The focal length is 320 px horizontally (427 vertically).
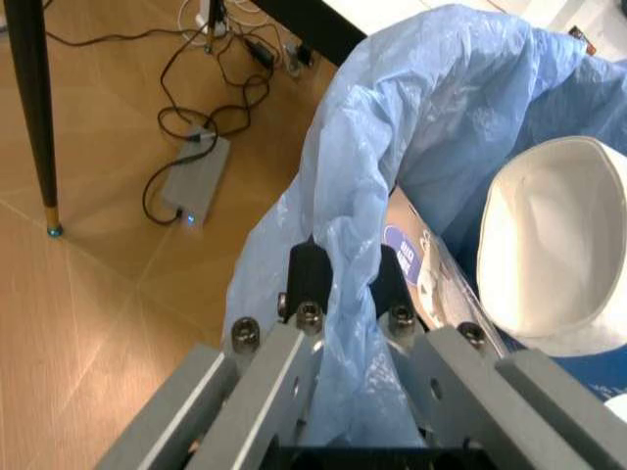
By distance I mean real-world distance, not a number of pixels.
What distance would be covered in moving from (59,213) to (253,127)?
645mm

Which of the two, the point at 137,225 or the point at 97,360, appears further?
the point at 137,225

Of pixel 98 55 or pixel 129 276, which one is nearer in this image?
pixel 129 276

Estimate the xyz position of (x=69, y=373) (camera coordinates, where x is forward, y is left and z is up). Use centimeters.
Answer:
(73.9, 56.9, -24.2)

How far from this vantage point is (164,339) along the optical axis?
84.0cm

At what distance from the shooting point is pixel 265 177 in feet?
3.782

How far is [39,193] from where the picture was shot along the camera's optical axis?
85.9 cm

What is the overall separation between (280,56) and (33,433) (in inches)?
49.95

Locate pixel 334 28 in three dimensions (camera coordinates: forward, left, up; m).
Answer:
(0.280, -0.020, 0.137)

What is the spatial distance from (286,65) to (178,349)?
3.282 feet

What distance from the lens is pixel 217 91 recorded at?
4.014 ft

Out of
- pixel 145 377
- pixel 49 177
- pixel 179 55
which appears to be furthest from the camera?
pixel 179 55

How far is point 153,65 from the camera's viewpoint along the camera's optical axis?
1.158 metres

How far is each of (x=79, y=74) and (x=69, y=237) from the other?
45.8 cm

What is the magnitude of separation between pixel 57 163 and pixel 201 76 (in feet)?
1.746

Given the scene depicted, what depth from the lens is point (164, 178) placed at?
1007 millimetres

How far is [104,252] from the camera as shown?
865mm

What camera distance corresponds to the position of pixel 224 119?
1.185 meters

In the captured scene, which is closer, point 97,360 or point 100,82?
point 97,360

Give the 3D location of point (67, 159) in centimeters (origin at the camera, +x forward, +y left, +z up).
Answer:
(92.2, 71.5, 16.8)

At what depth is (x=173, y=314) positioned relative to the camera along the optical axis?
2.857 ft

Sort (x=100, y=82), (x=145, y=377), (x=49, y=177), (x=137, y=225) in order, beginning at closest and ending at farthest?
(x=49, y=177)
(x=145, y=377)
(x=137, y=225)
(x=100, y=82)

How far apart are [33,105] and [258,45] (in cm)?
95.6
